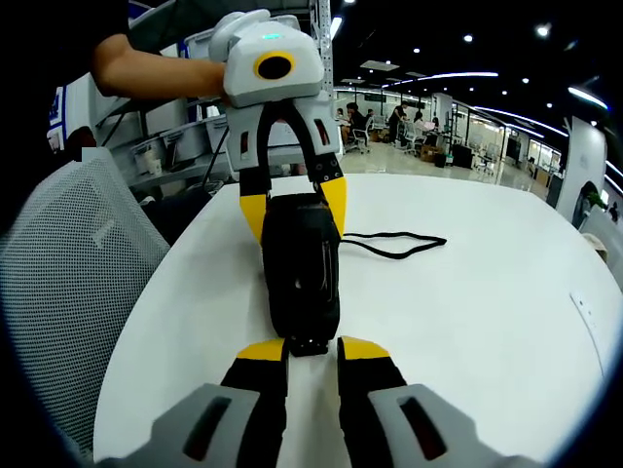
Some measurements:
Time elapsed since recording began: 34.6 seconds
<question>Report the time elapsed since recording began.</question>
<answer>34.6 seconds</answer>
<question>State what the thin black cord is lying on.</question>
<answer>The thin black cord is lying on the white table.</answer>
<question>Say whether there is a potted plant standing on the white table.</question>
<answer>No, there is no potted plant standing on the white table.</answer>
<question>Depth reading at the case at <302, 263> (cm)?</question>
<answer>10.9</answer>
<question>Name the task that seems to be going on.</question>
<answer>Handling a black object with two grippers</answer>
